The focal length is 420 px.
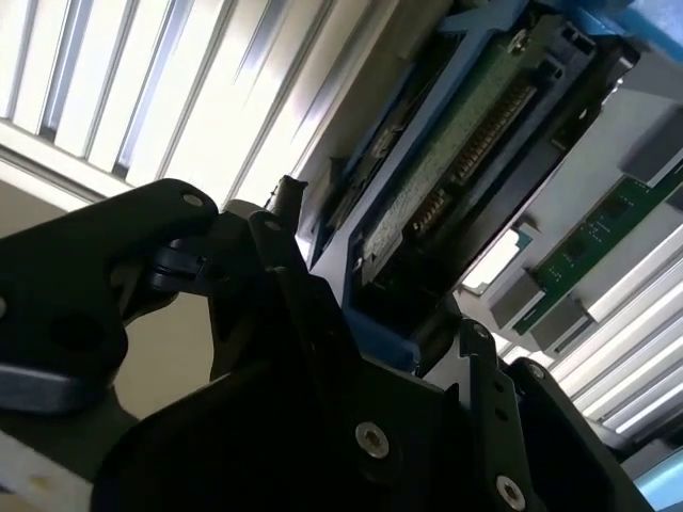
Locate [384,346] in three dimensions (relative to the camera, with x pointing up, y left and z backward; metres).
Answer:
(-0.021, -0.010, -0.096)

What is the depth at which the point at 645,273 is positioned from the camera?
0.267 metres

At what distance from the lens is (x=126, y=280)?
0.276 feet

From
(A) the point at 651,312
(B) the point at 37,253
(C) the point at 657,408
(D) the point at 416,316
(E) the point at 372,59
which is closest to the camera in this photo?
(B) the point at 37,253

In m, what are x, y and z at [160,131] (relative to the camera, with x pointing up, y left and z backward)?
(0.067, 0.098, -0.229)

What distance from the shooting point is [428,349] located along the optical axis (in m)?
0.121

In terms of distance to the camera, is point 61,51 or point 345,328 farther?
point 61,51

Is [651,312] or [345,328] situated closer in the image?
[345,328]

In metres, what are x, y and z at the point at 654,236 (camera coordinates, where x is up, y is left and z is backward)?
(0.011, -0.188, -0.250)

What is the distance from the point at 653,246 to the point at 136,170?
311mm

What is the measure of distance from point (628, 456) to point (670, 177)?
0.267 meters

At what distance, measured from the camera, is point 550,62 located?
0.069 m

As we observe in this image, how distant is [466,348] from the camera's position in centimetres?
11.0

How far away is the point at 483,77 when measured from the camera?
0.283 feet

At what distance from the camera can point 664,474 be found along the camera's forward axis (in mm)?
309

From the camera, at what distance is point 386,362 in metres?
0.099

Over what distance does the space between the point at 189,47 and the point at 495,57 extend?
17.4 cm

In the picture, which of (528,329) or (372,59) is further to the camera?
(528,329)

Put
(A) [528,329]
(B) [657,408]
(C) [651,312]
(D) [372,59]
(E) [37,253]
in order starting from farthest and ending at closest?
(B) [657,408]
(C) [651,312]
(A) [528,329]
(D) [372,59]
(E) [37,253]

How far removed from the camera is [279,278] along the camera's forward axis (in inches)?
3.63

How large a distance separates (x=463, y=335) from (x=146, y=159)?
202mm

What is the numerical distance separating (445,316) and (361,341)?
3.9 centimetres

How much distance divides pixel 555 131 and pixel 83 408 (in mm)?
88
